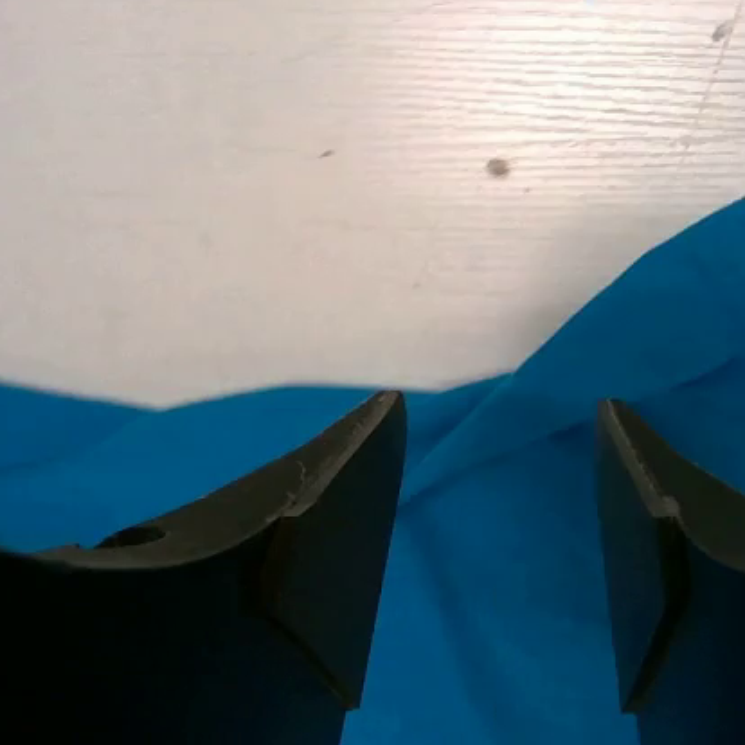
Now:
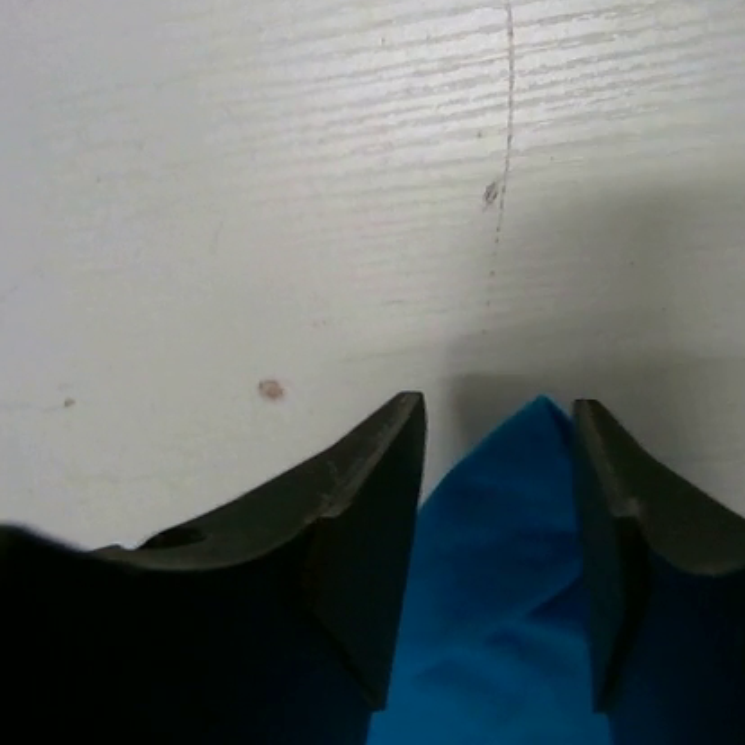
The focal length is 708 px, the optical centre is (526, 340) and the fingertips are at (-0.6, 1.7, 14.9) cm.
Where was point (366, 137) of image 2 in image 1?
out of view
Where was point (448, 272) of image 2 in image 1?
[669, 93]
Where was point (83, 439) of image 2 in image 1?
[330, 187]
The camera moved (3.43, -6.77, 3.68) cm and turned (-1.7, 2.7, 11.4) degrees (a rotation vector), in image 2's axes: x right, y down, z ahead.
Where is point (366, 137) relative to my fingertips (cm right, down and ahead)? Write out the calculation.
In image 1: out of view, so can't triangulate
Estimated depth ~ 16.0 cm
Right of the camera = (x - centre x) * depth / focal length = (366 - 526) * 16.0 / 708 = -3.6 cm
Down from the camera = (y - centre y) * depth / focal length = (137 - 340) * 16.0 / 708 = -4.6 cm
From the fingertips = (right, down, depth) - fingertips = (-3.6, -4.6, 16.0) - (-0.6, 1.7, 14.9) = (-3.0, -6.3, 1.1) cm
Would the fingertips close on that exact spot? no
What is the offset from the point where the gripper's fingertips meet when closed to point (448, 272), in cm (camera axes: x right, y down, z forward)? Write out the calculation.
In image 1: (669, 93)
Lens distortion: small
Corrected for the turn = (669, 93) rotated by (1.7, -2.7, -11.4) degrees = (582, 51)
Disparity in y = 51 - 272 = -221 px
Pixels from centre = 51 - 340 = -289 px
Depth = (focal length * move down - pixels from centre * move ahead) / disparity = (708 * (-6.77) - (-289) * 3.68) / (-221) = (-4793.16 - (-1063.52)) / (-221) = -3729.64 / (-221) = 16.9 cm
Right of the camera = (x - centre x) * depth / focal length = (448 - 526) * 16.9 / 708 = -1.9 cm
Down from the camera = (y - centre y) * depth / focal length = (272 - 340) * 16.9 / 708 = -1.6 cm
From the fingertips = (right, down, depth) - fingertips = (-1.9, -1.6, 16.9) - (-0.6, 1.7, 14.9) = (-1.3, -3.3, 2.0) cm
Would the fingertips close on that exact spot? no
